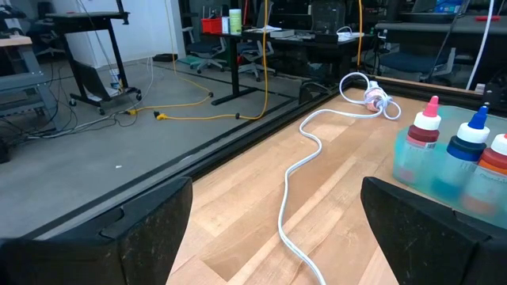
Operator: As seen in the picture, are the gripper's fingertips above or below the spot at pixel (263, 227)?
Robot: above
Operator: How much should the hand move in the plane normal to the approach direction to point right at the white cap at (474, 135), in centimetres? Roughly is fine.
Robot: 24 to the right and 3 down
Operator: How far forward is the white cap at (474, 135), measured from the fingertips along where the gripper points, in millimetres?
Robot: 182
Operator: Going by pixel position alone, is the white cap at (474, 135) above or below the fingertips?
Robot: above
